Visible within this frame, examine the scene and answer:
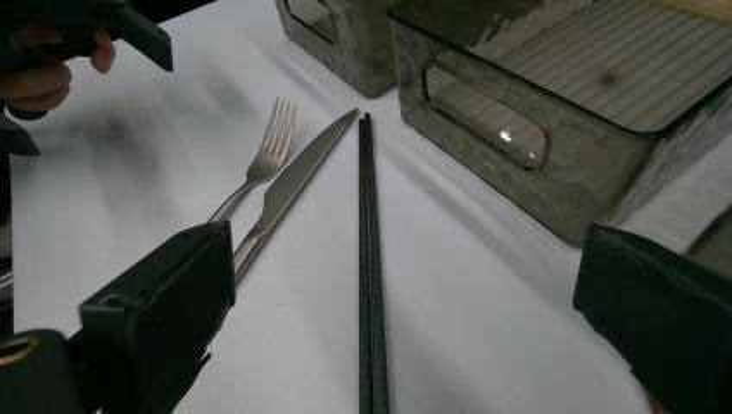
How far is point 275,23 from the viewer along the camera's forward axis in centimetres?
39.3

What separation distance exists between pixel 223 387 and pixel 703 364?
0.176m

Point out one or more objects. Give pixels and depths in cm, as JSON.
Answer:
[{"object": "chopsticks", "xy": [372, 259], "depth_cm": 20.1}]

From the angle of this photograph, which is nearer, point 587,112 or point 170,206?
point 587,112

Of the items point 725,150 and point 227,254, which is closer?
point 227,254

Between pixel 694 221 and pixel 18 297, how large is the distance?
14.96 inches

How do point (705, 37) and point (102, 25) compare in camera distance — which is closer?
point (102, 25)

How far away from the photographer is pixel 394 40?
0.216 metres

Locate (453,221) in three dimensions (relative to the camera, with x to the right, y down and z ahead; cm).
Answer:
(4.9, 0.8, 20.9)

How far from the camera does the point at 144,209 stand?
0.256 meters

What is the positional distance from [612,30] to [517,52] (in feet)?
0.250

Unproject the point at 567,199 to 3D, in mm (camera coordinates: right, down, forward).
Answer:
(93, -4, 173)

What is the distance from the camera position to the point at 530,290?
0.587 feet

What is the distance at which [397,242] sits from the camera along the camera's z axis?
207 mm

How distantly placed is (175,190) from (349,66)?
156 mm

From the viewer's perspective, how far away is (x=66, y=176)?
11.48 inches

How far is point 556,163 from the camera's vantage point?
16.5cm

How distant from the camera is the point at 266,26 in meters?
0.391
